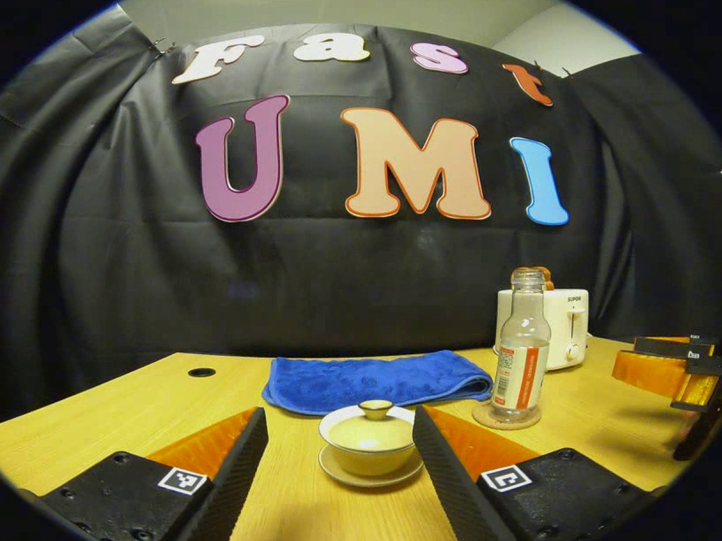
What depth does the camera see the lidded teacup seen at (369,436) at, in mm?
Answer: 170 millimeters
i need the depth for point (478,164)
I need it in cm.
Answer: 62 centimeters
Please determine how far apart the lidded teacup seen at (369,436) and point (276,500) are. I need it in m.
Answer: 0.09 meters
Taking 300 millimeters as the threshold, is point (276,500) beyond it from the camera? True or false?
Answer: false
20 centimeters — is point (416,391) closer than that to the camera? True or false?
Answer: false
